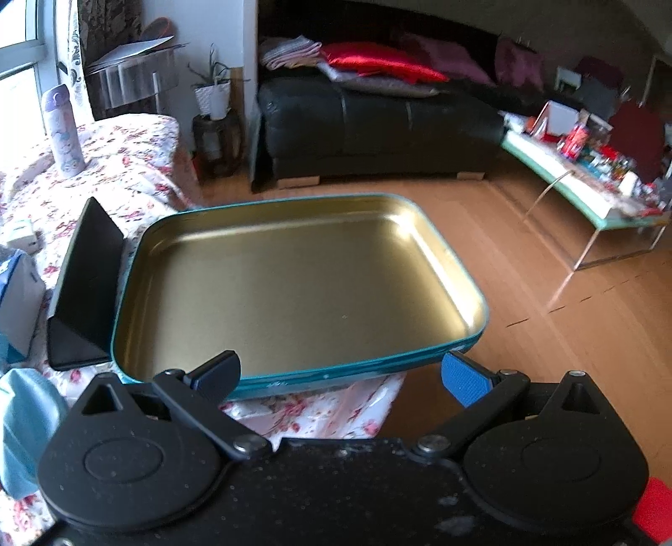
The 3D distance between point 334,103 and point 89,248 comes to 87.5 cm.
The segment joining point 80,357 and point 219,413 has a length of 19.5 cm.
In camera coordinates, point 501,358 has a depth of 64.5 cm.
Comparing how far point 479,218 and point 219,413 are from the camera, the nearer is point 219,413.
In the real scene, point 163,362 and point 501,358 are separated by 68.2 cm, point to point.
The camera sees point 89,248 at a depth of 20.3 cm.
